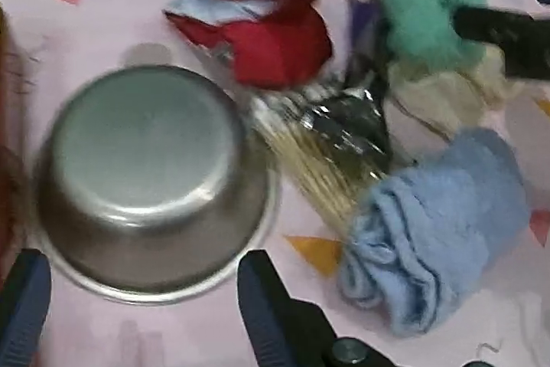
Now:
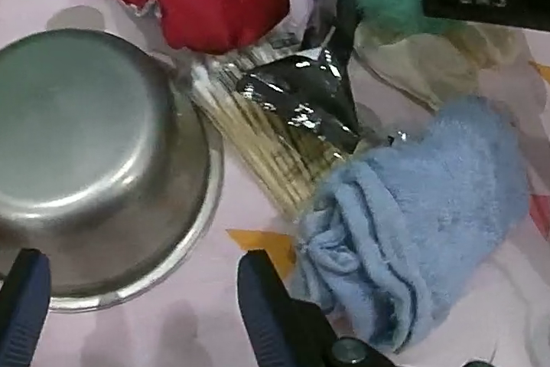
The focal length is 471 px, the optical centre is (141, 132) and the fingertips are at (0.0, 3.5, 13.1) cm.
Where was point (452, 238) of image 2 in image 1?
[466, 240]
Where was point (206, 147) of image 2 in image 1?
[265, 167]
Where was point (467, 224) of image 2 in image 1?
[478, 230]
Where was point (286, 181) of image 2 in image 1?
[332, 195]
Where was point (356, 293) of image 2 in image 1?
[393, 280]
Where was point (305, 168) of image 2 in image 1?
[347, 185]
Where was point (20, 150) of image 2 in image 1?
[120, 166]
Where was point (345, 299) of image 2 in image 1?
[384, 285]
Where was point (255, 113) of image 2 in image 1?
[306, 140]
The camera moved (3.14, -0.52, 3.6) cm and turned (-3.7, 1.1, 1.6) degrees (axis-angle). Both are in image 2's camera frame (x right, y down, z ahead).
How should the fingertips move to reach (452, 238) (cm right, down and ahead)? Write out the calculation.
Match in image 1: (466, 240)
Lens distortion: too large to triangulate
Depth by eye ≈ 14.0 cm
Right of the camera ≈ 11.2 cm
Down from the camera ≈ 3.8 cm
Offset = (right, down, depth) - fingertips = (11.2, 3.8, 14.0) - (0.0, 3.5, 13.1) = (11.2, 0.3, 0.9) cm
Between the fingers? no
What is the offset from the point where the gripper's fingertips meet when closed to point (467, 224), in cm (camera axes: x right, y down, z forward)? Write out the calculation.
Match in image 1: (478, 230)
Lens distortion: too large to triangulate
Depth by eye ≈ 14.4 cm
Right of the camera ≈ 12.3 cm
Down from the camera ≈ 3.5 cm
Offset = (right, down, depth) - fingertips = (12.3, 3.5, 14.4) - (0.0, 3.5, 13.1) = (12.3, 0.0, 1.3) cm
Between the fingers? no
